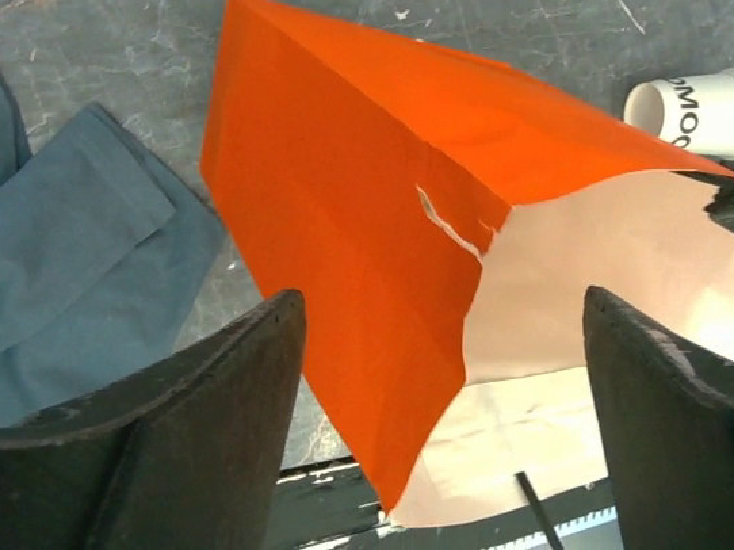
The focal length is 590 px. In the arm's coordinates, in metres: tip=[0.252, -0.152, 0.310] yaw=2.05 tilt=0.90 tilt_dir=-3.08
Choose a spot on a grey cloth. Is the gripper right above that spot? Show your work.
Grey cloth: pixel (39, 302)
Where the gripper would land: (251, 223)
Offset right in the picture ≈ -0.123 m
Offset up in the picture ≈ -0.037 m
Picture right, in the arm's axes = (cos(yaw), sin(yaw)) = (cos(2.05), sin(2.05)) = (-0.461, 0.887)
Picture up, in the arm's axes = (-sin(yaw), cos(yaw)) = (-0.887, -0.461)
Move = offset right · picture right + offset up · picture up = -0.123 · (-0.461, 0.887) + (-0.037) · (-0.887, -0.461) = (0.090, -0.092) m
Goal = tip + move = (0.252, -0.152) + (0.090, -0.092) = (0.342, -0.244) m
Distance to move = √(0.090² + (-0.092)²) = 0.129 m
Lined up (within 0.02 m)? 0.129 ≥ 0.02, so no
